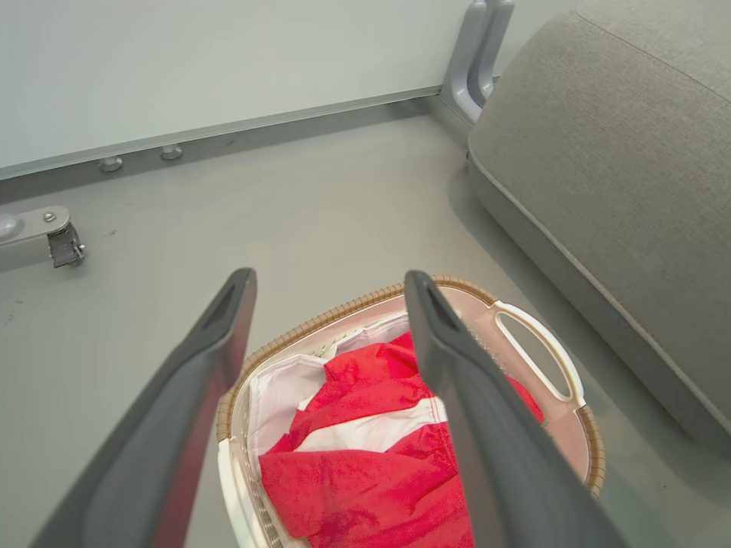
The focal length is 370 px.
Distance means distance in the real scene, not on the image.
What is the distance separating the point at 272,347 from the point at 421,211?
42.2 cm

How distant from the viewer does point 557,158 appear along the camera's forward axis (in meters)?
0.462

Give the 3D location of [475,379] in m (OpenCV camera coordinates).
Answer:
(0.021, 0.020, 0.076)

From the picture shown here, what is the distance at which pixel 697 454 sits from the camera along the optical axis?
1.633 feet

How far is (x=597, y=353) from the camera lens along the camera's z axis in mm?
551

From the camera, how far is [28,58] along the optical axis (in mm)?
378

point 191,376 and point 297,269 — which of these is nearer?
point 191,376

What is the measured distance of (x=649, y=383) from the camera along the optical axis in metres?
0.478

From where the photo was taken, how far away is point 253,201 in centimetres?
60.6

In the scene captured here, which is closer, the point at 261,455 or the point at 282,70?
the point at 261,455

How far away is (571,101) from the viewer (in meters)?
0.430

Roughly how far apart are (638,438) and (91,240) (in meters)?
0.793

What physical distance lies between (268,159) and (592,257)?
0.527 metres

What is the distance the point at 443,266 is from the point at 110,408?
49.2 centimetres

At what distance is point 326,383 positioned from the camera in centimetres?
35.2

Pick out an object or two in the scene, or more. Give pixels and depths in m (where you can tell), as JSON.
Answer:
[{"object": "basket", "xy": [541, 358]}, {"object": "clothing", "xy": [365, 473], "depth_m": 0.276}]

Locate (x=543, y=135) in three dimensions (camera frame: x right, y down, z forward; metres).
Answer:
(0.215, -0.168, 0.468)

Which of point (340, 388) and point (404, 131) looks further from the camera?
point (404, 131)
